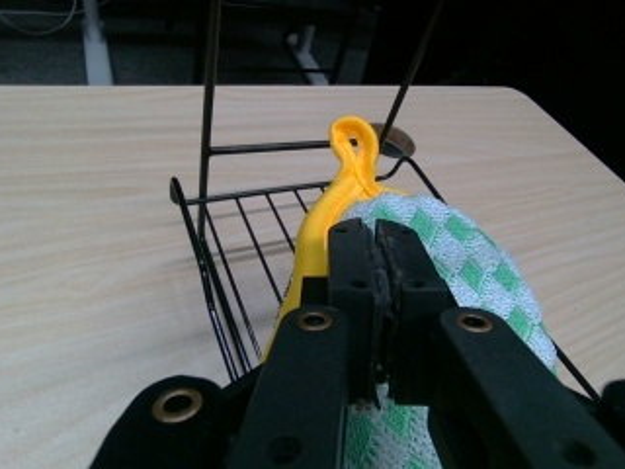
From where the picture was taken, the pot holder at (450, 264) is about 0.13 metres away.
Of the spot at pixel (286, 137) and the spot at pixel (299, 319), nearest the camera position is the spot at pixel (299, 319).
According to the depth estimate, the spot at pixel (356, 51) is 1.84 metres from the camera.
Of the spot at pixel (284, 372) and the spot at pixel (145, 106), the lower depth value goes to the spot at pixel (284, 372).
